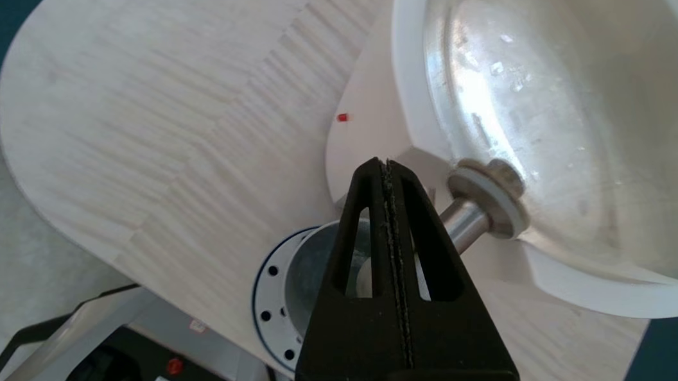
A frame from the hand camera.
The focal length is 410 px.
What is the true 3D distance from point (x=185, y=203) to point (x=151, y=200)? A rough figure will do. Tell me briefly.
Roughly 3 centimeters.
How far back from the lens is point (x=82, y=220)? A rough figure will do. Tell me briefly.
Roughly 36 centimeters from the viewpoint.
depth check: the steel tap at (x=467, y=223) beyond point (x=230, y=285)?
no
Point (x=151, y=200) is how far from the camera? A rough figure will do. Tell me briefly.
About 37 centimeters from the camera.
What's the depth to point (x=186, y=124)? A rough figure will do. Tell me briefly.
About 38 centimeters.
